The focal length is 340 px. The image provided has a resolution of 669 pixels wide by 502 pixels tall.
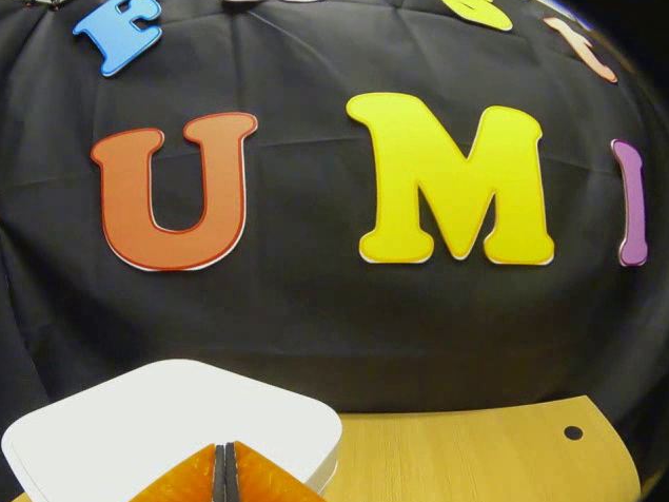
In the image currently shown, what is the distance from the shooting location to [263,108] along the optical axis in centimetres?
49.8

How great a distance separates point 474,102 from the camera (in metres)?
0.478

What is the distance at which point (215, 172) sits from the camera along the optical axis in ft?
1.641

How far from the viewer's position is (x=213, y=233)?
50.4 centimetres

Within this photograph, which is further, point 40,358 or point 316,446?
point 40,358

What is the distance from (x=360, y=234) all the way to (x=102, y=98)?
575 mm

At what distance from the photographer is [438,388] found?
540 millimetres

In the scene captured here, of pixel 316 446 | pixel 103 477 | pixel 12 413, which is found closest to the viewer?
pixel 103 477

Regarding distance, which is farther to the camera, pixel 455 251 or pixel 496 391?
pixel 496 391

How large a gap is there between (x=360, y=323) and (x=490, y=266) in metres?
0.232

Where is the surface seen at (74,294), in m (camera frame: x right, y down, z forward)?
(-0.498, 0.080, 0.506)

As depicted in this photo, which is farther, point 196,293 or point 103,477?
point 196,293

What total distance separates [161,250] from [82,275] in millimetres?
188

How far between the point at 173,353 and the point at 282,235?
0.311 meters

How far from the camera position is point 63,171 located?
0.491m

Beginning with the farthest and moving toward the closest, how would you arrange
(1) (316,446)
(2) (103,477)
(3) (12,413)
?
(3) (12,413), (1) (316,446), (2) (103,477)

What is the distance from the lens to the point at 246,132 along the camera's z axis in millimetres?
499

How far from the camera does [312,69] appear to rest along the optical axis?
1.611 ft

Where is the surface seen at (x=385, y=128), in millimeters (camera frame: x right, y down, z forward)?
(88, -210, 482)

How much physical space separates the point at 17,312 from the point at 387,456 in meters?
0.818

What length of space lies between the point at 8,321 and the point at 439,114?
95.2cm

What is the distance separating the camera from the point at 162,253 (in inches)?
19.91

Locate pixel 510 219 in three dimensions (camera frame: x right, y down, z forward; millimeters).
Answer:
(283, -66, 483)
